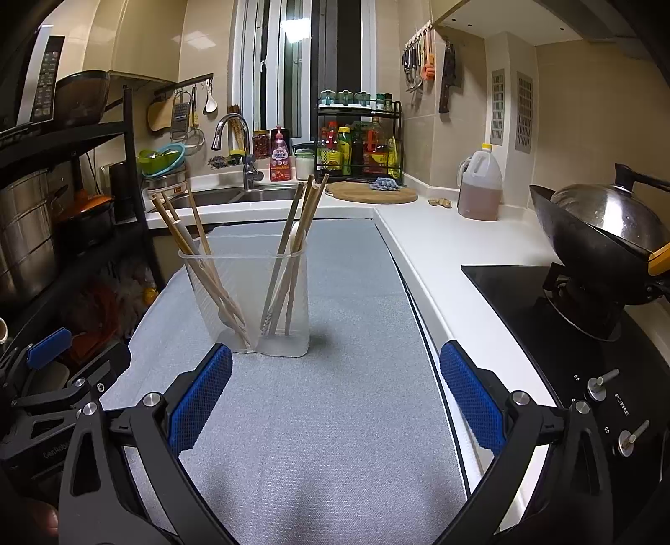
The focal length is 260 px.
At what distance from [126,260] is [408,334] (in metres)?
1.02

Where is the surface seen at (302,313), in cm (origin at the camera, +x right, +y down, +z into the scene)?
(-3.8, 4.7, 30.6)

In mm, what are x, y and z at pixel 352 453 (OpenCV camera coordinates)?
(18, 179, 211)

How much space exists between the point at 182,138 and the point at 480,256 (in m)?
1.47

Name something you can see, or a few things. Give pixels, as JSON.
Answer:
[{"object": "black stove panel", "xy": [603, 402]}]

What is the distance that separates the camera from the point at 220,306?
298mm

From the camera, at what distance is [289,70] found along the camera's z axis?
3.434ft

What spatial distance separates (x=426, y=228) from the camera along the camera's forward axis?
614mm

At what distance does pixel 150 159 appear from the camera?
0.88 metres

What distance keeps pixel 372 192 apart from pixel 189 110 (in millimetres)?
1092

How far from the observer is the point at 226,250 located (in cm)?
29.0

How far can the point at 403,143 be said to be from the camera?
1.06 m

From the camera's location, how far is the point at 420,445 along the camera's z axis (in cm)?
21.3

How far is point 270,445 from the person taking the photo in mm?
216

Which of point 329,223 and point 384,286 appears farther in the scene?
point 329,223

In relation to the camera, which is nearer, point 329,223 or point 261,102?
point 329,223

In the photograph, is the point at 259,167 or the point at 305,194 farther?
the point at 259,167

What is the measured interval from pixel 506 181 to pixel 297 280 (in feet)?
2.66
